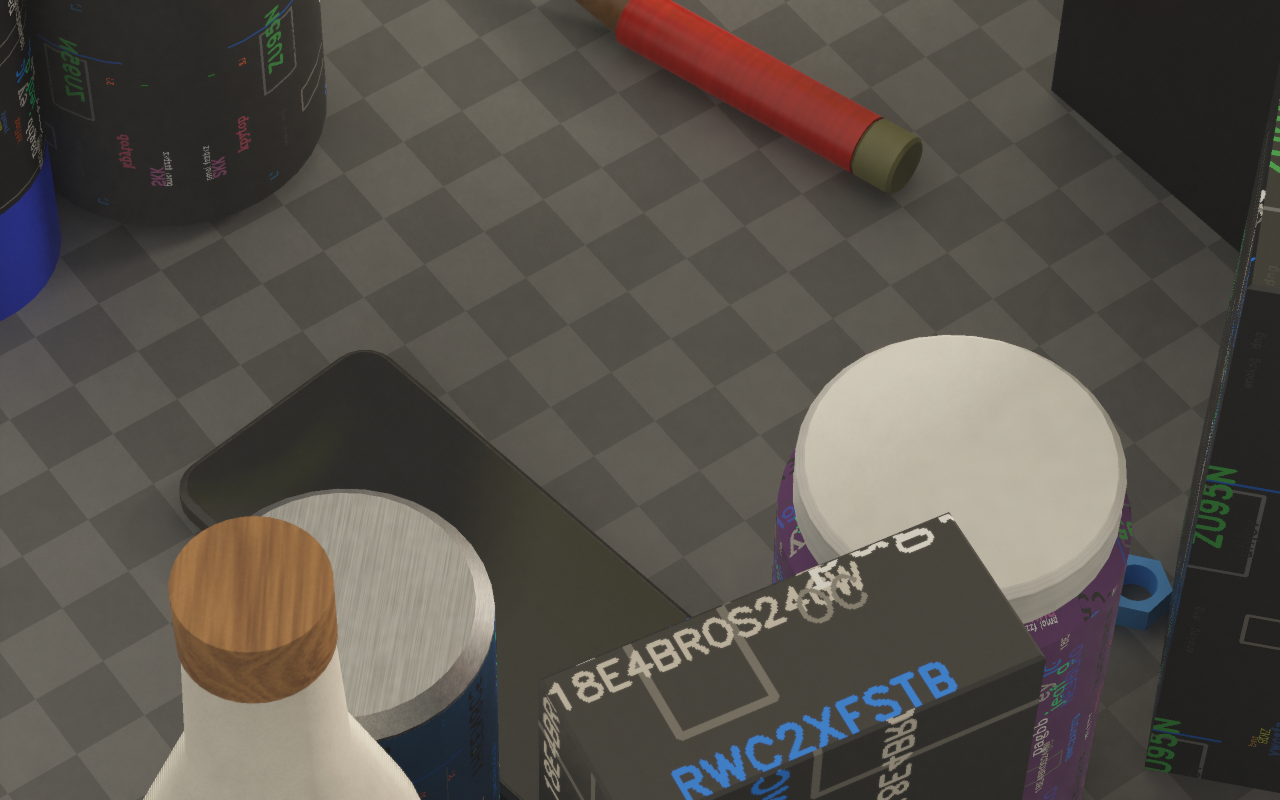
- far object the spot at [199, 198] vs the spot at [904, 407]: the spot at [199, 198]
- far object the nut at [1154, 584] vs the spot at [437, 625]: the nut at [1154, 584]
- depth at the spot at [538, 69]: 1128mm
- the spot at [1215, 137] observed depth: 1073mm
